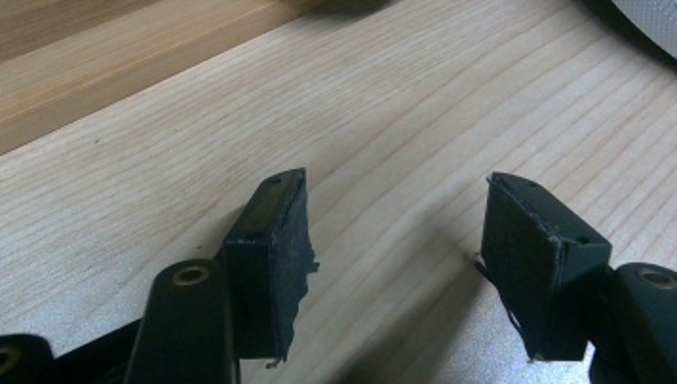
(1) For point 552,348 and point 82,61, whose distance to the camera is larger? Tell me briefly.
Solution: Point 82,61 is farther.
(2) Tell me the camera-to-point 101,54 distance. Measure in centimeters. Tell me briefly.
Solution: About 12.3 cm from the camera.
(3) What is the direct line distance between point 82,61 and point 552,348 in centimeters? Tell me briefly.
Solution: Approximately 13.8 cm.
